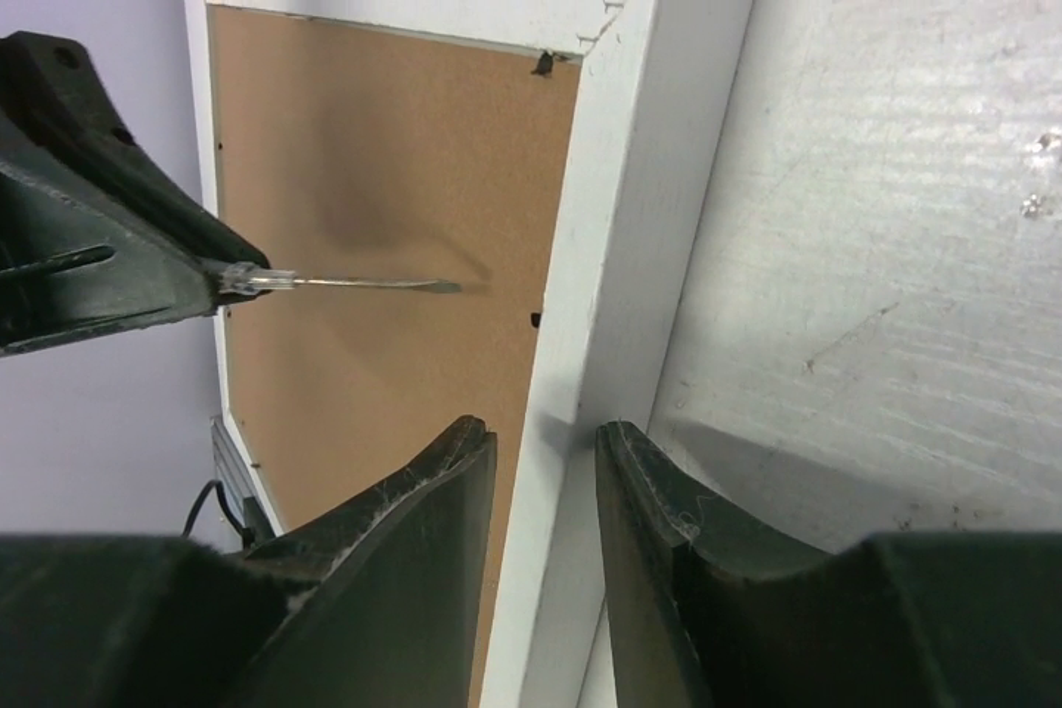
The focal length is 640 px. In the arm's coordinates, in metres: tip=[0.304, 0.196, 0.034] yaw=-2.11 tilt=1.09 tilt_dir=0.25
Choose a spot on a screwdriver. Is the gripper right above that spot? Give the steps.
Screwdriver: at (250, 279)
Going straight down, the gripper lands at: (556, 428)
Gap right in the picture ≈ -0.099 m
Gap up in the picture ≈ 0.031 m
Picture right, in the arm's axes = (cos(yaw), sin(yaw)) = (cos(-2.11), sin(-2.11)) = (-0.513, -0.858)
Picture up, in the arm's axes = (-sin(yaw), cos(yaw)) = (0.858, -0.513)
Move = gap right · picture right + gap up · picture up = -0.099 · (-0.513, -0.858) + 0.031 · (0.858, -0.513) = (0.077, 0.069) m
Target = tip + move = (0.304, 0.196) + (0.077, 0.069) = (0.381, 0.265) m
Length of the move = √(0.077² + 0.069²) = 0.103 m
Lined up (within 0.02 m)? 0.103 ≥ 0.02, so no
